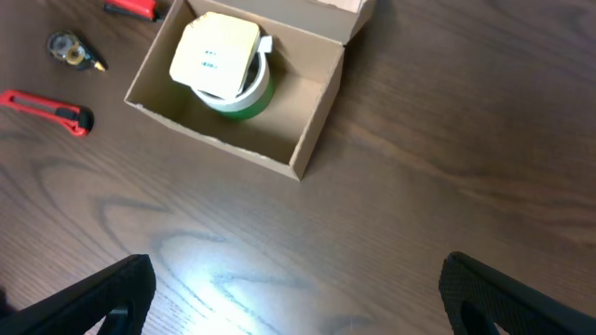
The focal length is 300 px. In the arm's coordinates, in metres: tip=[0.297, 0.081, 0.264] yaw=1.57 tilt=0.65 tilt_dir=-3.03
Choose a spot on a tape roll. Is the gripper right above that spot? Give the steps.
Tape roll: at (240, 107)
Spot straight below the gripper: (315, 243)
Gap right in the image ≈ -0.080 m
Gap up in the image ≈ 0.149 m
Image right, in the arm's axes = (cos(yaw), sin(yaw)) = (cos(1.57), sin(1.57)) = (0.001, 1.000)
Image up, in the arm's axes = (-sin(yaw), cos(yaw)) = (-1.000, 0.001)
Move = gap right × image right + gap up × image up = -0.080 × (0.001, 1.000) + 0.149 × (-1.000, 0.001) = (-0.149, -0.080) m
Target = tip + move = (0.297, 0.081) + (-0.149, -0.080) = (0.148, 0.001) m
Length of the move = √((-0.149)² + (-0.080)²) = 0.169 m
Lined up (within 0.02 m)? 0.169 ≥ 0.02, so no
